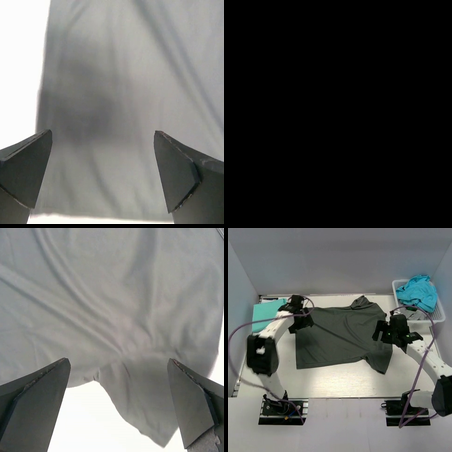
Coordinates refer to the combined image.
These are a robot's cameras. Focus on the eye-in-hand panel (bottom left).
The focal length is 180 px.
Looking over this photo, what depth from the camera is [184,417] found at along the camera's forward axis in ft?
0.352

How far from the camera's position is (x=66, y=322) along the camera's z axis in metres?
0.299

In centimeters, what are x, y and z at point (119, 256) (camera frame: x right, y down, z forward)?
(1.0, -11.7, 25.5)

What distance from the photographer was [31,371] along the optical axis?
0.339 m

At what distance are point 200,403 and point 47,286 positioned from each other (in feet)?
0.943

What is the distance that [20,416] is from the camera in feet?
0.274

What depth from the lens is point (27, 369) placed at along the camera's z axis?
0.342 meters

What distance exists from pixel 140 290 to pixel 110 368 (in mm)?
123

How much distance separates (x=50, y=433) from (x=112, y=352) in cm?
17.1

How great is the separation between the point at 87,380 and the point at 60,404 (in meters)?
0.171

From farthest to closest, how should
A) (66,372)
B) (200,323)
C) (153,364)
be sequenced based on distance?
(153,364) > (200,323) > (66,372)

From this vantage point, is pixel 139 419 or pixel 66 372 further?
pixel 139 419

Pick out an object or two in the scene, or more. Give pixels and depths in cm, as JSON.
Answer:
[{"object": "short sleeve", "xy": [154, 410], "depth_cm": 26.5}]

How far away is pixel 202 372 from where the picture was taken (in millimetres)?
234

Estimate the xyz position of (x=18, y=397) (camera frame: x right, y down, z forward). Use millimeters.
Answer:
(-41, 25, 83)

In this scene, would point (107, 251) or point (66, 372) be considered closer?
point (66, 372)

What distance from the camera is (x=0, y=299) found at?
1.120ft

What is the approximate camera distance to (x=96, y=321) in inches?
11.03
